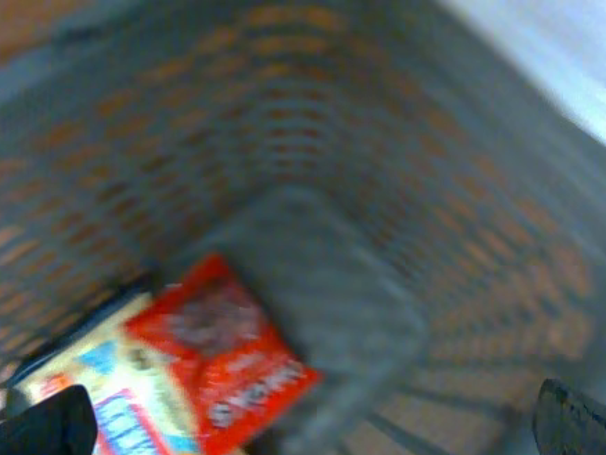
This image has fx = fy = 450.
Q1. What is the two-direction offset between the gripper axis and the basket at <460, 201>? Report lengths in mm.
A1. Right 93mm, down 30mm

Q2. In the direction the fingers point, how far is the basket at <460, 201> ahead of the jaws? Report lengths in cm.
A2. 21.2cm

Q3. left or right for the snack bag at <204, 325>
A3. Left

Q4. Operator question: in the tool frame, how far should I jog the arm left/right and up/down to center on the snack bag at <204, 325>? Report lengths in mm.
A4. Left 108mm, down 176mm

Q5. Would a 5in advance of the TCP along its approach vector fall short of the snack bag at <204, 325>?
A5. Yep

